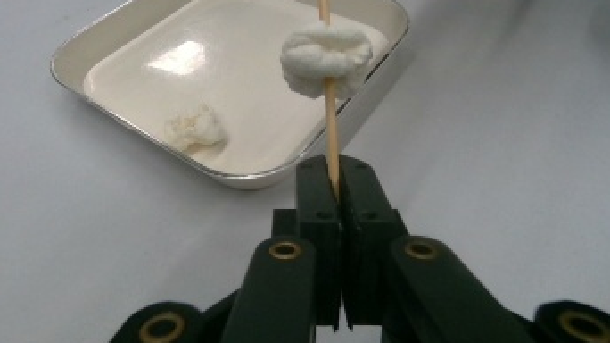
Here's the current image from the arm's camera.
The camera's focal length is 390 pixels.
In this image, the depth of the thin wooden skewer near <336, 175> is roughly 92 millimetres.
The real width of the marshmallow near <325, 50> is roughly 22 millimetres.
